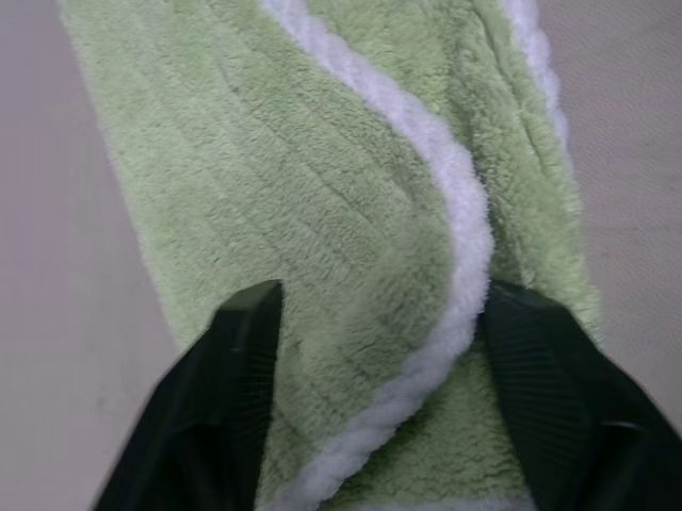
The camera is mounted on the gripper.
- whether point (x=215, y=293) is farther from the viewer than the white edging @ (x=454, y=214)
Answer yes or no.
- yes
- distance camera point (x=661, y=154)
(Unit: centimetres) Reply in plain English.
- Measured from the camera, point (x=661, y=154) is 9.0 centimetres away.
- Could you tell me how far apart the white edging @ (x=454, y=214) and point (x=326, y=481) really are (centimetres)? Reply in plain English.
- The vector from the white edging @ (x=454, y=214) to point (x=326, y=481) has a length of 6.1 centimetres.
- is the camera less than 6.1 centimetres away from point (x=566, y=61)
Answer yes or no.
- no
